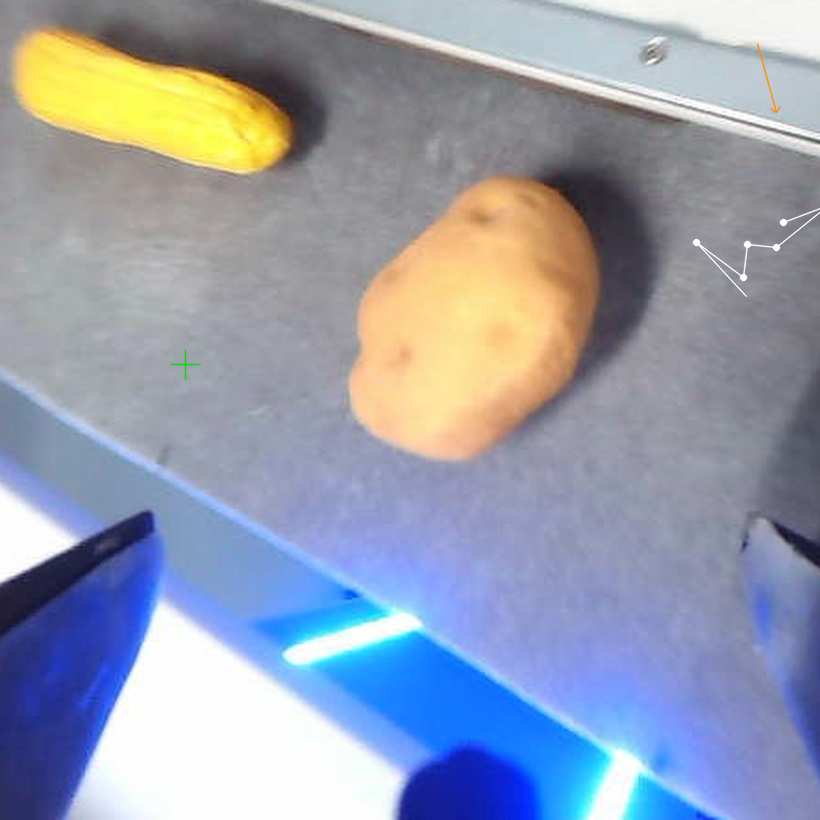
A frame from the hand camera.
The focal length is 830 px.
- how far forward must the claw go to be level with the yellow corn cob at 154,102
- Approx. 8.5 inches.
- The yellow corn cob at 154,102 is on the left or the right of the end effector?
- Left.
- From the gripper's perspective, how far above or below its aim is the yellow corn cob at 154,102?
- Up by 2.1 inches.
